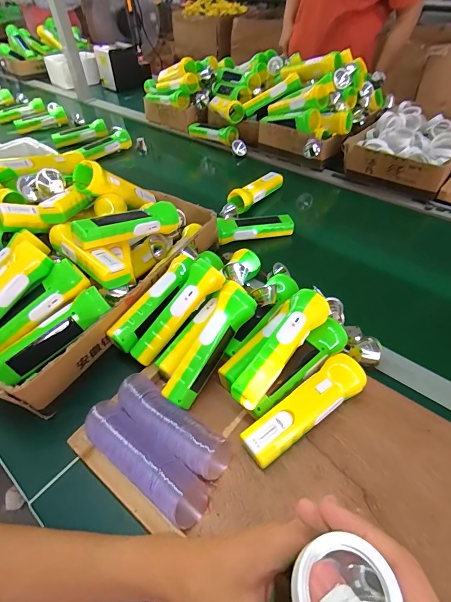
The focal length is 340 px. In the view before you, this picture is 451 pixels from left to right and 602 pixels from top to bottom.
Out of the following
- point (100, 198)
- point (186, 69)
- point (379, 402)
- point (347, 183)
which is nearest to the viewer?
point (379, 402)

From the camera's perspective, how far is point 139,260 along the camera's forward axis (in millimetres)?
577

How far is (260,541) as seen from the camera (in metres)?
0.24

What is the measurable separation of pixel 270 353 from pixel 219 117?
86.0 centimetres

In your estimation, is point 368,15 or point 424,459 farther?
point 368,15

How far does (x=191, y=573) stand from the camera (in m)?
0.25

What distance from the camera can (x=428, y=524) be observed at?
342 millimetres

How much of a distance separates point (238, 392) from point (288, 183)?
0.70 metres

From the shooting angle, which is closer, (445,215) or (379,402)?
(379,402)

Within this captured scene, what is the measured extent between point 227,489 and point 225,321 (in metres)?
0.19

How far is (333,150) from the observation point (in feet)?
2.81

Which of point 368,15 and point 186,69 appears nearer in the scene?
point 186,69

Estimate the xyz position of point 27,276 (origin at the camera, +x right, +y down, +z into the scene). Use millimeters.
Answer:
(-262, -33, 452)

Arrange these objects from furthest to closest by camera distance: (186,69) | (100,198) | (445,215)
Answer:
(186,69) > (445,215) > (100,198)

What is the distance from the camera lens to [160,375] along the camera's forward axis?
1.524 feet

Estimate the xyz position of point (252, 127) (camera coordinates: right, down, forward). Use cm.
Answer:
(7.6, -48.5, 95.7)

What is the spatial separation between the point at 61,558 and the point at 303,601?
217mm

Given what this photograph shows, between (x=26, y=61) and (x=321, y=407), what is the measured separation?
6.304 ft

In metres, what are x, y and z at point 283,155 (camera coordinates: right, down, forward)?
(0.157, -0.390, 0.917)

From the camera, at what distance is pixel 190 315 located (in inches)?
18.82

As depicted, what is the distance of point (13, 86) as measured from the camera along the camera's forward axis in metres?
1.65

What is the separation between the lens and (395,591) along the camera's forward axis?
6.86 inches

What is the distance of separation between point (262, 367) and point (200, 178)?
0.92 m
